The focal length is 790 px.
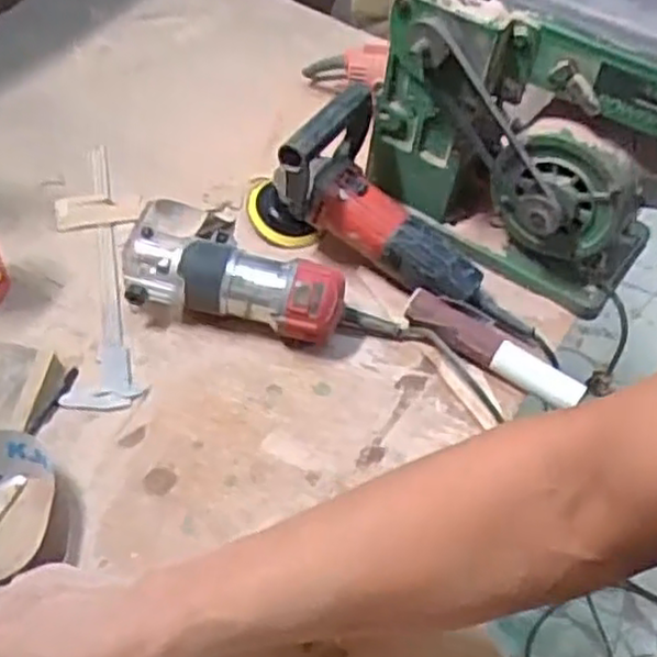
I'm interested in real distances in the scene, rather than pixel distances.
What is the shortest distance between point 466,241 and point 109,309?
39.5 centimetres

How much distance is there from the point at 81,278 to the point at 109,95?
36.1 centimetres

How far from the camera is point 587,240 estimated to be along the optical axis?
2.635 feet

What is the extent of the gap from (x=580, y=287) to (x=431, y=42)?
0.308 metres

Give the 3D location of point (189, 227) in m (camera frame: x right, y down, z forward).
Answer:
(-0.155, -0.111, 0.882)

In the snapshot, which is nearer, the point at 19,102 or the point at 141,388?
the point at 141,388

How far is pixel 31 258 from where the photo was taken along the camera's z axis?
83.4cm

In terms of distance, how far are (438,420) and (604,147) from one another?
29.3 cm

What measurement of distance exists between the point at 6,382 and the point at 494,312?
0.487 metres

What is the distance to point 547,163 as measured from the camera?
77.2 centimetres

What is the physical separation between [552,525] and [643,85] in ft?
1.575

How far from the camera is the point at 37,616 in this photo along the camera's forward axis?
15.40 inches

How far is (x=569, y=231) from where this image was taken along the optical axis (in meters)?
0.810

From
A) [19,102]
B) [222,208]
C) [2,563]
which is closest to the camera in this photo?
[2,563]

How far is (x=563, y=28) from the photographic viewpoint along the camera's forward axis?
27.58 inches

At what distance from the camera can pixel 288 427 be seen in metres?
0.740

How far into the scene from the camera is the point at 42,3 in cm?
106.4

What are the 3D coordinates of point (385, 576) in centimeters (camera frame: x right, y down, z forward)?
(2.7, 11.6, 36.5)

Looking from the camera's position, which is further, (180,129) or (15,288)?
(180,129)

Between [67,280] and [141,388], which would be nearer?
[141,388]

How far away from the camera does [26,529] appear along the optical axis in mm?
648

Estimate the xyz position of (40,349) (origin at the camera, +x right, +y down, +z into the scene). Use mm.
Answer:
(-278, 21, 751)

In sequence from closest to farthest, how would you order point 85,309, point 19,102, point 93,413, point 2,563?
1. point 2,563
2. point 93,413
3. point 85,309
4. point 19,102
